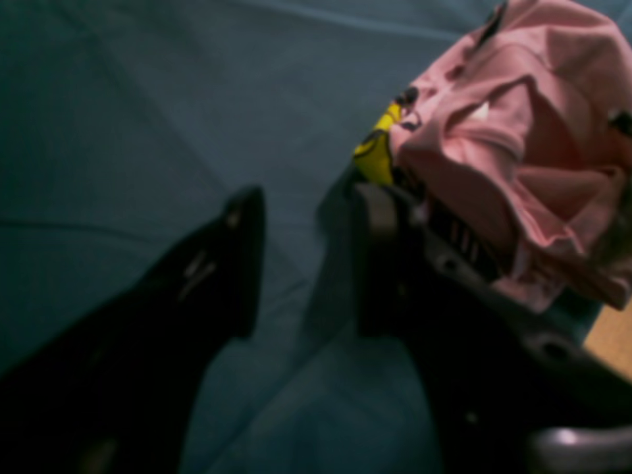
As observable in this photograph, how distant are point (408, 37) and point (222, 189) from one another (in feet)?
0.629

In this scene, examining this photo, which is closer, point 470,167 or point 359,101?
point 470,167

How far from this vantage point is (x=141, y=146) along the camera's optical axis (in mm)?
205

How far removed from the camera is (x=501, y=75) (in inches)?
8.26

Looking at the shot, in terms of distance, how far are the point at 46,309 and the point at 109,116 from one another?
0.108 metres

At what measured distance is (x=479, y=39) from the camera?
292 millimetres

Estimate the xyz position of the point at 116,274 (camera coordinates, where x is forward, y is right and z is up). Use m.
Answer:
(0.192, -0.107, -0.020)

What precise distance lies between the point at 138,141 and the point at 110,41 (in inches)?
2.42

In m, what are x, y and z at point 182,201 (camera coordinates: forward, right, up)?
(0.208, -0.078, 0.020)

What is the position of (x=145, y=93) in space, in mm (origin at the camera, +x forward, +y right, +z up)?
(210, -100, 83)

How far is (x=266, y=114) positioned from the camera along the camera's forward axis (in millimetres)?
233

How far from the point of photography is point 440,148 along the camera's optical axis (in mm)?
193

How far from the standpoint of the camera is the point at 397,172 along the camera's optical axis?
0.734 feet

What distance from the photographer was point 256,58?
0.775 ft

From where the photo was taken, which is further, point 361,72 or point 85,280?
point 361,72

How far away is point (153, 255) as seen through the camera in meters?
0.199

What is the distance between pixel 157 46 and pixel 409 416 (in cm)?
28.3

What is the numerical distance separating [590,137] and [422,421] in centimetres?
22.0

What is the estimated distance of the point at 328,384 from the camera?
22.1 centimetres

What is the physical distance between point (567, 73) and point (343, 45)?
0.149 m

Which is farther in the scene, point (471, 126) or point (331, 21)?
point (331, 21)
